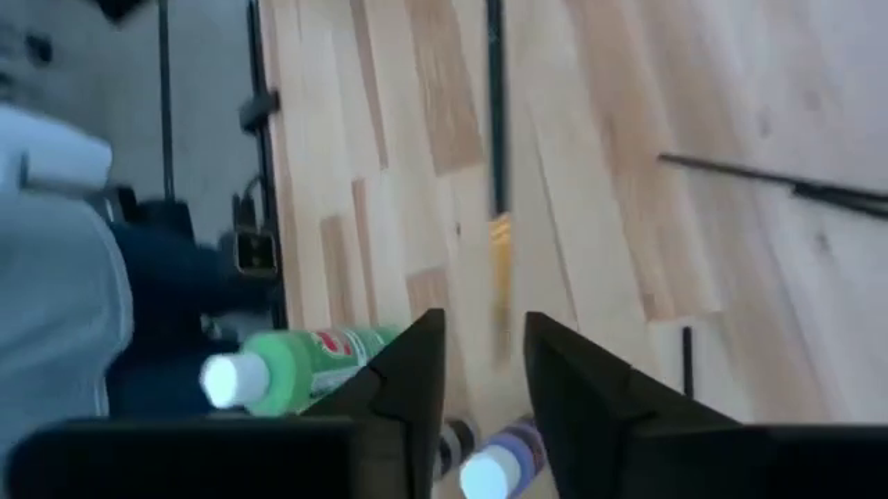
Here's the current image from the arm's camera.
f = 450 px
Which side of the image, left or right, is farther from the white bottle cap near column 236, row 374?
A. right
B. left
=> A
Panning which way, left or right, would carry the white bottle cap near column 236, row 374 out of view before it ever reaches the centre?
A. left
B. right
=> B
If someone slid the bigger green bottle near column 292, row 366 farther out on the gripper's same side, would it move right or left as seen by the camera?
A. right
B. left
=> B
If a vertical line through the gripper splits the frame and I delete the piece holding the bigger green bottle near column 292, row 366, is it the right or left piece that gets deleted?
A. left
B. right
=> A
